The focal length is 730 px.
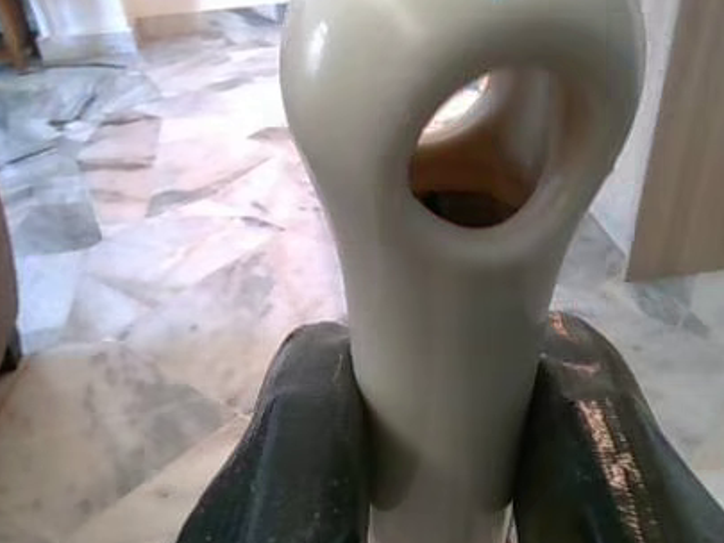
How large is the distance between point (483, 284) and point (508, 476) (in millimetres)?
32

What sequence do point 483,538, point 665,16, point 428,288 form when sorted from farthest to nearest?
1. point 665,16
2. point 483,538
3. point 428,288

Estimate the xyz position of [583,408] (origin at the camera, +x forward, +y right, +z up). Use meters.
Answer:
(0.074, 0.023, -0.014)

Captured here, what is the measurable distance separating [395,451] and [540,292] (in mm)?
24

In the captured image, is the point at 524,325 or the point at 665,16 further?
the point at 665,16

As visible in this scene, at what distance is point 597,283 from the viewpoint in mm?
1391

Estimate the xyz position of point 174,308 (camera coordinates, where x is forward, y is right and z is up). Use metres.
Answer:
(1.411, -0.360, -0.072)

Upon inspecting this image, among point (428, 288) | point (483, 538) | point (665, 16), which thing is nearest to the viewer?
point (428, 288)

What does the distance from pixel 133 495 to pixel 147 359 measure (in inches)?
12.09

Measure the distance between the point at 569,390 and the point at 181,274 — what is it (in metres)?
1.49

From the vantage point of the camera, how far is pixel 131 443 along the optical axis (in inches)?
44.13

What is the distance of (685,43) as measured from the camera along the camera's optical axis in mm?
1122

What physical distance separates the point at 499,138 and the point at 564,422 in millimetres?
30

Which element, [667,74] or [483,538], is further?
[667,74]

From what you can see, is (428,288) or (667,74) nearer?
(428,288)

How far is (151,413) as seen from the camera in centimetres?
117.7

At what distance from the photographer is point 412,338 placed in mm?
70

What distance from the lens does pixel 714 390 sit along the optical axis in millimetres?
1134

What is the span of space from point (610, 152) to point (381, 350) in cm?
2.9

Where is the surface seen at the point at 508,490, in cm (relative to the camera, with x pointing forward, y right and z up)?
(8.8, 1.8, -2.7)

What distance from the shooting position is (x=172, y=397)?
120.3 cm

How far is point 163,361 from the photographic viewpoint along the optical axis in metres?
1.28

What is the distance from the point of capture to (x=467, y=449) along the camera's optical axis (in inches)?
3.11
